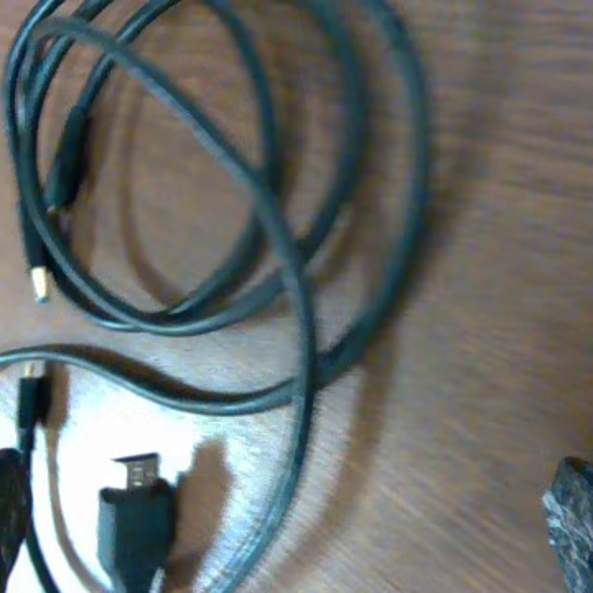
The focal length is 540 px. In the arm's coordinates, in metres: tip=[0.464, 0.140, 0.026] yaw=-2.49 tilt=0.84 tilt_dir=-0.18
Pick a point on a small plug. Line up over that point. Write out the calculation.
Small plug: pixel (139, 508)
Where the gripper would land: (386, 464)
Error right in the image ≈ -0.073 m
Error up in the image ≈ -0.018 m
Image right, in the arm's axes = (cos(yaw), sin(yaw)) = (cos(-2.49), sin(-2.49)) = (-0.795, -0.606)
Image up, in the arm's axes = (-sin(yaw), cos(yaw)) = (0.606, -0.795)
Move = error right × image right + error up × image up = -0.073 × (-0.795, -0.606) + (-0.018) × (0.606, -0.795) = (0.047, 0.059) m
Target = tip + move = (0.464, 0.140) + (0.047, 0.059) = (0.511, 0.199) m
Length of the move = √(0.047² + 0.059²) = 0.075 m
Lined up before moving (within 0.02 m)? 0.075 ≥ 0.02, so no
